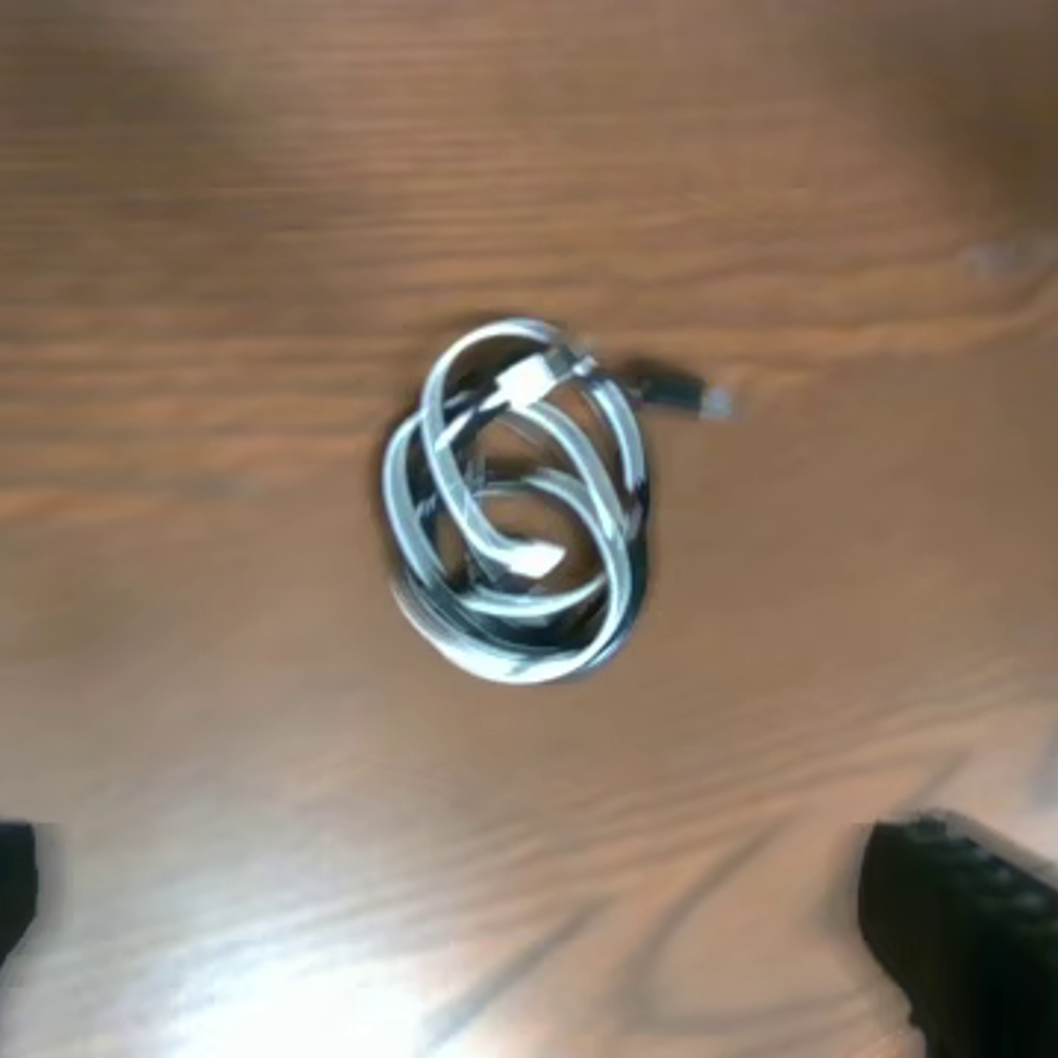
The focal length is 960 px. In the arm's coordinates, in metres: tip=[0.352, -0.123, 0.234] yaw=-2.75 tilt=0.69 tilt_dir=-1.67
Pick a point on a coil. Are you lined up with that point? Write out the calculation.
Coil: at (518, 545)
Going straight down, the gripper lands at: (188, 723)
Offset right in the image ≈ 0.115 m
Offset up in the image ≈ 0.065 m
Image right, in the arm's axes = (cos(yaw), sin(yaw)) = (cos(-2.75), sin(-2.75)) = (-0.924, -0.382)
Image up, in the arm's axes = (-sin(yaw), cos(yaw)) = (0.382, -0.924)
Move = offset right × image right + offset up × image up = 0.115 × (-0.924, -0.382) + 0.065 × (0.382, -0.924) = (-0.081, -0.104) m
Goal = tip + move = (0.352, -0.123) + (-0.081, -0.104) = (0.271, -0.227) m
Distance to move = √((-0.081)² + (-0.104)²) = 0.132 m
Lined up (within 0.02 m)? 0.132 ≥ 0.02, so no
